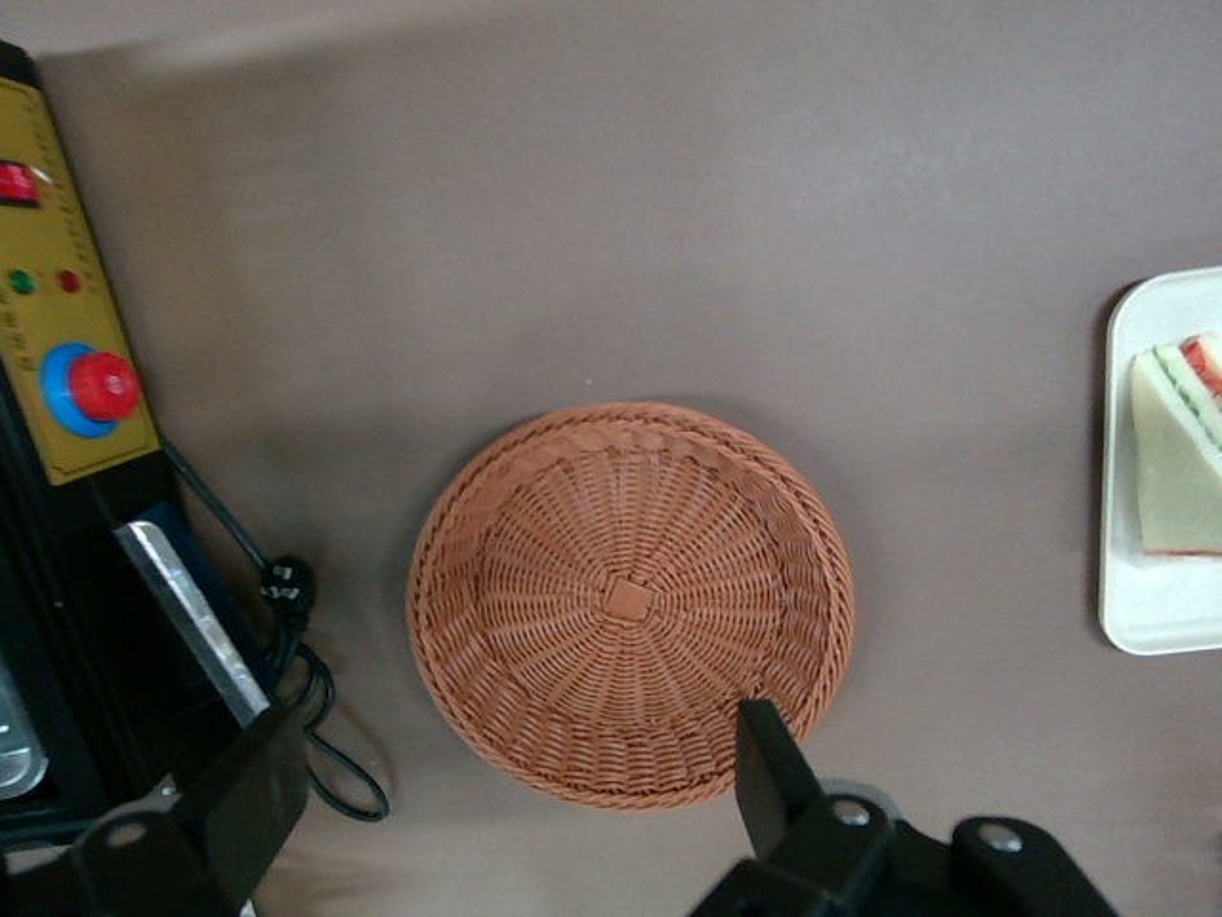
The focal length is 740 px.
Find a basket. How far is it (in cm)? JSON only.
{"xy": [631, 602], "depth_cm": 52.3}
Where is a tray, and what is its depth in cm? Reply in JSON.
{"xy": [1152, 618], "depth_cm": 52.2}
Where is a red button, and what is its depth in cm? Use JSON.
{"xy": [107, 388], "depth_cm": 44.6}
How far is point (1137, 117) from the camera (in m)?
0.44
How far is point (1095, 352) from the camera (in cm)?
48.2
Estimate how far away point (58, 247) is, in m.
0.45
